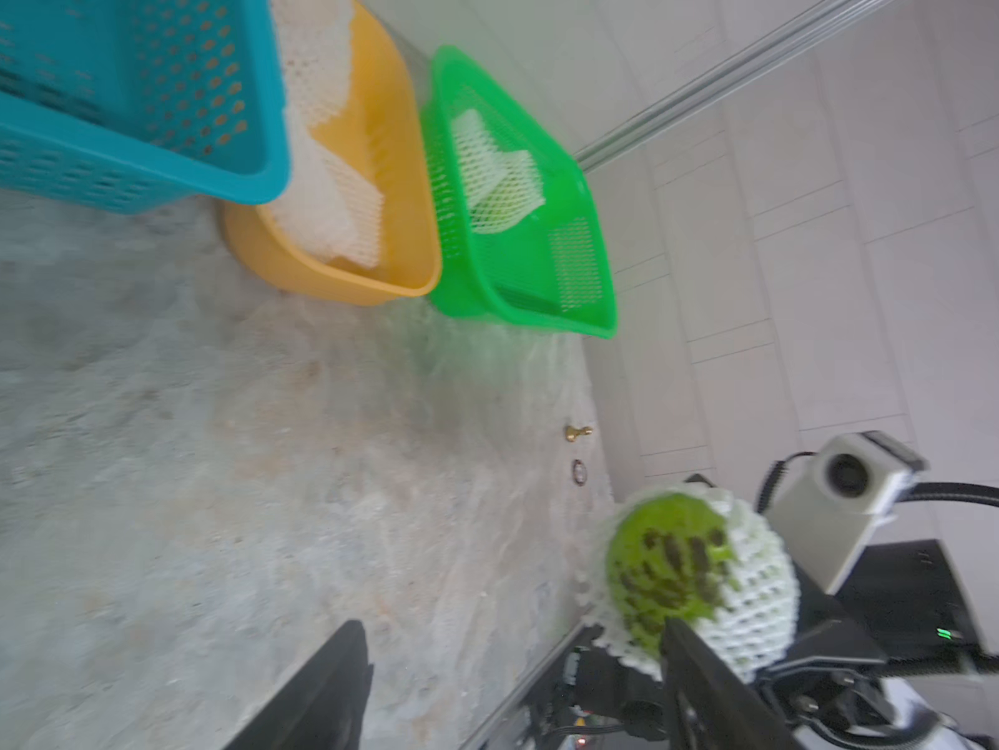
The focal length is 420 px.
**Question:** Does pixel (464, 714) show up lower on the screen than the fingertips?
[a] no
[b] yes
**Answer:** b

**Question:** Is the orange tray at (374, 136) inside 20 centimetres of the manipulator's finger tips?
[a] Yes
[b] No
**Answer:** b

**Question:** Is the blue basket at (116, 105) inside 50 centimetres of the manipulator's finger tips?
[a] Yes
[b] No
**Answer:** a

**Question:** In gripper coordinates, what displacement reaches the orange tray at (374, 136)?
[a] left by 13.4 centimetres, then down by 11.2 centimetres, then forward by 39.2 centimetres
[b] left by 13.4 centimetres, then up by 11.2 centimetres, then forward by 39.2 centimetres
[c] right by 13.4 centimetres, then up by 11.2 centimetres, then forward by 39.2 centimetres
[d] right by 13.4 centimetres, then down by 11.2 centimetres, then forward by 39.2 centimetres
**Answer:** b

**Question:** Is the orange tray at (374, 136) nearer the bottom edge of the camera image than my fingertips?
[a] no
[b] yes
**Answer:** a

